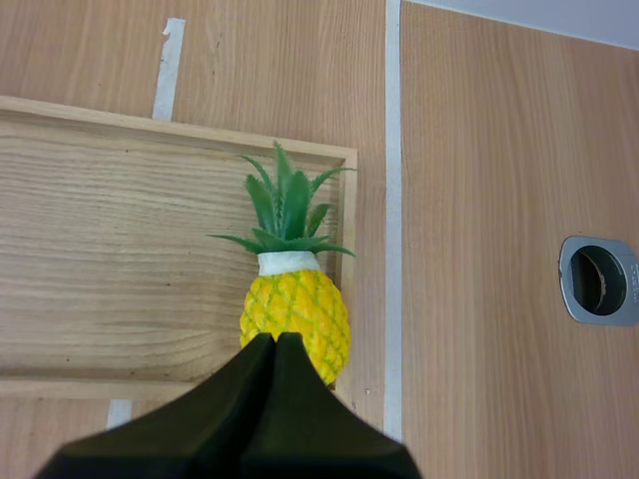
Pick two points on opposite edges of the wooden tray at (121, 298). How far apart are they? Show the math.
Physical size ≈ 16.0 cm
Opposite edges: (127, 396), (136, 118)
Apparent size = √((136 - 127)² + (396 - 118)²) = 278 px
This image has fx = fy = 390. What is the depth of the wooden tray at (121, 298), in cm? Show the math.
Depth = focal length × physical size / apparent size = 390 × 16.0 / 278 = 22.4 cm
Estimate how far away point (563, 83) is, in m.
0.34
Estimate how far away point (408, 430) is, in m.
0.25
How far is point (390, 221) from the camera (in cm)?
27.7
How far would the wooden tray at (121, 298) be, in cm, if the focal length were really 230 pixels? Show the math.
Depth = focal length × physical size / apparent size = 230 × 16.0 / 278 = 13.2 cm
